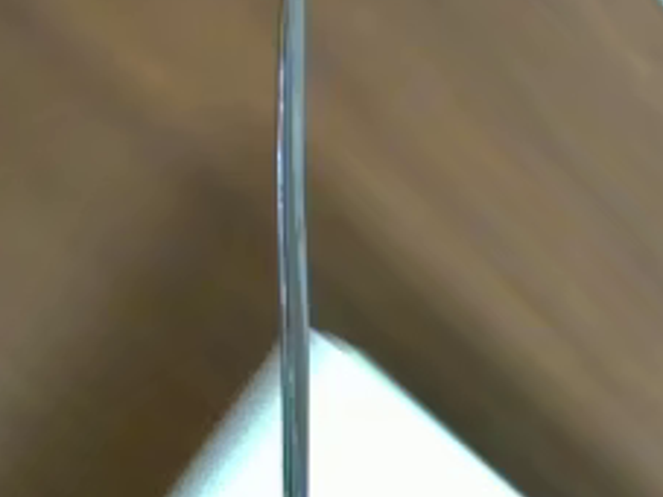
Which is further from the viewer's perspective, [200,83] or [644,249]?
[644,249]

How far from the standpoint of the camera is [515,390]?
0.296m

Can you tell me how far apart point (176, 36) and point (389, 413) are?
0.121 metres

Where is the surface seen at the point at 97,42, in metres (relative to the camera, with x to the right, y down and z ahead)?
(-0.060, -0.052, 0.243)

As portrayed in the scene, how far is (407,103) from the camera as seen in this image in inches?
11.03

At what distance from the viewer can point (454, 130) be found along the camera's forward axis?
0.287 meters

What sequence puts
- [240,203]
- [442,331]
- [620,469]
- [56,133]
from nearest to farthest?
[56,133] → [240,203] → [442,331] → [620,469]

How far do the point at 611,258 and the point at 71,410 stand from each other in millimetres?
178

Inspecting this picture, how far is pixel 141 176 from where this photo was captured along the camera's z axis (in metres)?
0.247

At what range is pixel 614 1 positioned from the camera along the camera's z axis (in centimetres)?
31.1

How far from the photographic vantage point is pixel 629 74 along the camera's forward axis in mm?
314

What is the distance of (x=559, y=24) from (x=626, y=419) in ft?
0.426

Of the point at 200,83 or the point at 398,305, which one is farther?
the point at 398,305

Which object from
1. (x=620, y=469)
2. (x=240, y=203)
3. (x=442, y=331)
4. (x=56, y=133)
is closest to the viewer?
(x=56, y=133)

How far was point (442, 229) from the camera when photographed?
0.934 feet

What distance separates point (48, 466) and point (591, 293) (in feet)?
0.578

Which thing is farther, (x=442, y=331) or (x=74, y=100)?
(x=442, y=331)

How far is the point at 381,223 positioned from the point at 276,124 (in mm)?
42

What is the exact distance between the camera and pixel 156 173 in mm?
249

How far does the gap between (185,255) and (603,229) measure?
140 mm

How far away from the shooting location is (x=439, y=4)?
11.21 inches

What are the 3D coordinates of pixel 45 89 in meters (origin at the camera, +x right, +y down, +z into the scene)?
(-0.072, -0.040, 0.237)

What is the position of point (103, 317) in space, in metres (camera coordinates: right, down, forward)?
(-0.059, 0.018, 0.243)
